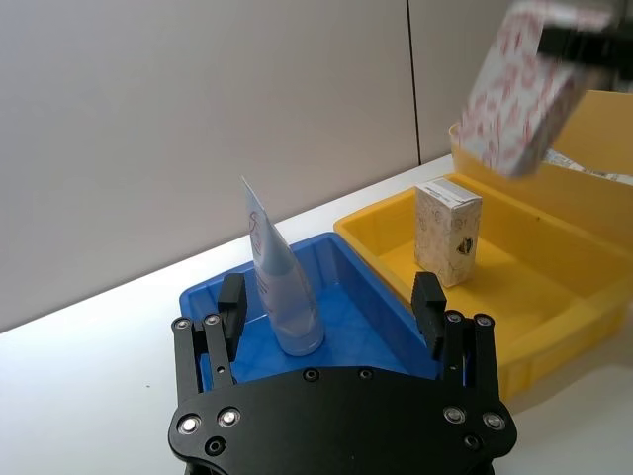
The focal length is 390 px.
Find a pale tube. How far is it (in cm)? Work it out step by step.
Pixel: (277, 287)
Edge pixels: (255, 275), (296, 258)
Size in pixels = √((296 − 255)² + (275 − 258)²) = 44 px
Real size ≈ 3.8 cm
Depth = focal length × real size / size in pixels = 390 × 3.8 / 44 = 33.7 cm
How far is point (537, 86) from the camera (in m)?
0.232
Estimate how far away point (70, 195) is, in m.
0.452
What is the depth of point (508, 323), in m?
0.362
